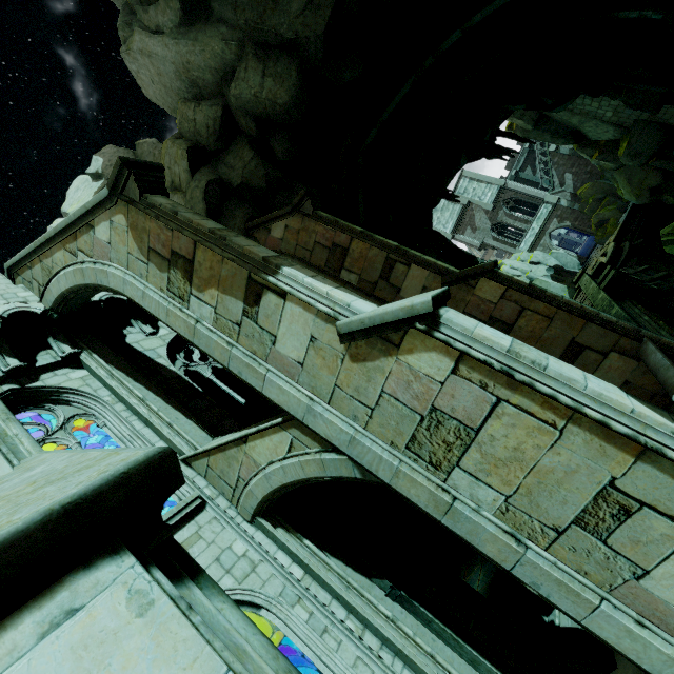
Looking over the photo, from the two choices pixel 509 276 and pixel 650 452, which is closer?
pixel 650 452

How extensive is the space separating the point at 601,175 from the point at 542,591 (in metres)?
49.0

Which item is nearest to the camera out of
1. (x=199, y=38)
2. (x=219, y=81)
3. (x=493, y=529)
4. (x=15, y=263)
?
(x=493, y=529)

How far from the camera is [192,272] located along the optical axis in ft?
20.2

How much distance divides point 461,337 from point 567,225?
4648 cm

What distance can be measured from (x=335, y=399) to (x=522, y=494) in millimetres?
2710

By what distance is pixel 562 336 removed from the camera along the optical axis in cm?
847

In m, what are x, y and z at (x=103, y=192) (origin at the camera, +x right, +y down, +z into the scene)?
(-4.67, -2.90, 6.75)

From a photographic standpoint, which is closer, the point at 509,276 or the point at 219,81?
the point at 509,276

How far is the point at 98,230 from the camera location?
24.2 feet

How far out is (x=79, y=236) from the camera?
786cm

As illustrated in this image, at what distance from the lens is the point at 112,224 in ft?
23.2

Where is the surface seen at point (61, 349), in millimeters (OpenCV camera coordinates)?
(-7802, 343, 9547)

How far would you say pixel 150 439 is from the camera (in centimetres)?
835

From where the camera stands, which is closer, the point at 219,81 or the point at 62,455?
the point at 62,455

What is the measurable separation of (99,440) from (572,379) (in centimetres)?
1259

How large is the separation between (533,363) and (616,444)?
1.10m

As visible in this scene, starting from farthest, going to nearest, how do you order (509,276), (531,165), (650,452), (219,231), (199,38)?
(531,165) → (199,38) → (509,276) → (219,231) → (650,452)

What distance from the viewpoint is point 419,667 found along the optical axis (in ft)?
19.2

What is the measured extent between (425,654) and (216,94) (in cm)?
1667

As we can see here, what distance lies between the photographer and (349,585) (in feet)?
21.3

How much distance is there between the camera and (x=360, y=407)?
16.4ft

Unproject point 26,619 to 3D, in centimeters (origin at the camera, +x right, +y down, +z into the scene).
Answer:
(-79, 72, 86)
